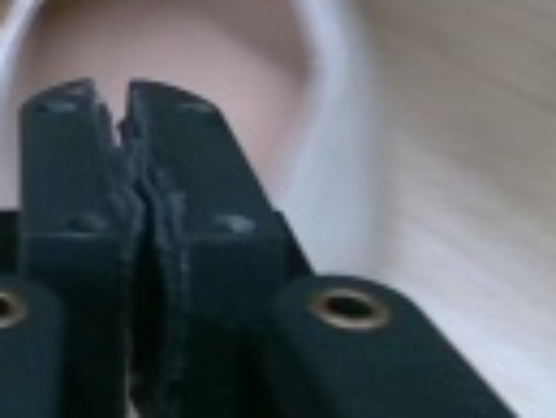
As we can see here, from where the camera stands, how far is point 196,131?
0.10 m

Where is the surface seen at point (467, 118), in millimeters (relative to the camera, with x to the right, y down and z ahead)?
(38, -19, 209)

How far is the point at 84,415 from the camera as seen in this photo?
0.08 meters

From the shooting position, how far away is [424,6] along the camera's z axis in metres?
0.22

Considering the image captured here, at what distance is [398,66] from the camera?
0.706 ft

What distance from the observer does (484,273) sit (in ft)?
0.64

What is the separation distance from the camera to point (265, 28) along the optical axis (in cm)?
18.9

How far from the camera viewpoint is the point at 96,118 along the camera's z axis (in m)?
0.10

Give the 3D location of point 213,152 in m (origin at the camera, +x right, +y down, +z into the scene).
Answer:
(-0.006, -0.005, 0.092)

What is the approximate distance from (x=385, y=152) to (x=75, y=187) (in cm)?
13.0

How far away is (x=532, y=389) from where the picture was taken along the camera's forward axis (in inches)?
7.33

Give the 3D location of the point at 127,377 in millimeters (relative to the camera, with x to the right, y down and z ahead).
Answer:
(-13, 14, 81)

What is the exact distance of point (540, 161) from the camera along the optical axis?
0.20 meters
